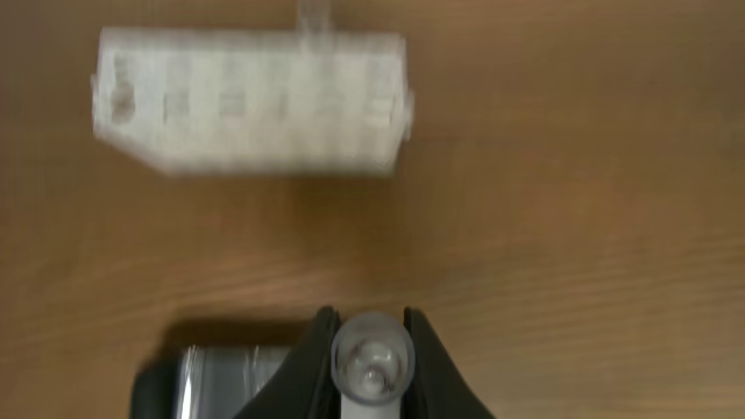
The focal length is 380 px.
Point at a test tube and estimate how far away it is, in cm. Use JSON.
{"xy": [370, 360], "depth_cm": 7.0}
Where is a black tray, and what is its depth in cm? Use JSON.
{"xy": [157, 390], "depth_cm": 25.4}
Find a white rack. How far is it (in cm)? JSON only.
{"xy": [250, 98], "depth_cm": 22.1}
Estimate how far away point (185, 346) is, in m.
0.280
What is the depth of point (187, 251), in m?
0.292
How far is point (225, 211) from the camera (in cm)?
29.8
